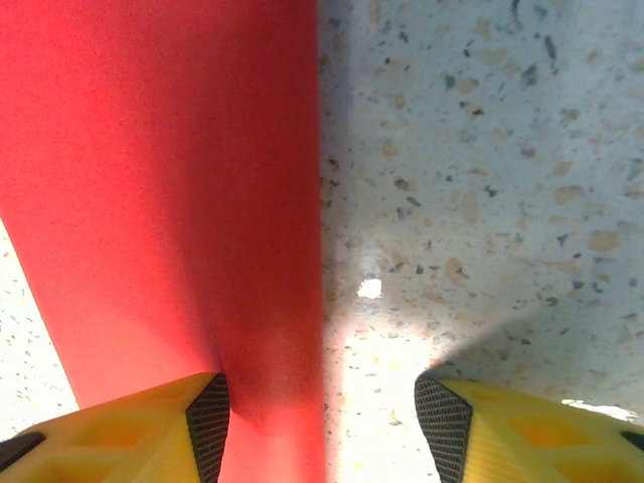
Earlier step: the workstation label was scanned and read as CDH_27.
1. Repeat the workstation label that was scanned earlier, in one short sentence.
The workstation label scanned earlier was CDH_27.
2. How far does the camera sit from the point at (288, 368) in centimetres?
approximately 9.3cm
3. camera to the paper located at (172, 201) distance pls
(Unit: centimetres)
approximately 8.3cm
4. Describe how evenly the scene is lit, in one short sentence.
The lighting is uneven, with bright overexposed areas near the bottom and shadows elsewhere.
5. What is the depth value of the point at (494, 122) in centimetres?
approximately 6.1cm
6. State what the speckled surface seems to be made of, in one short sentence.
It seems to be made of terrazzo or a similar speckled stone.
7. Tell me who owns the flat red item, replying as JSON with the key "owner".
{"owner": "cannot tell from the photo"}
8. I need to know which is nearer the camera, the point at (2, 304) or the point at (203, 242).
the point at (203, 242)
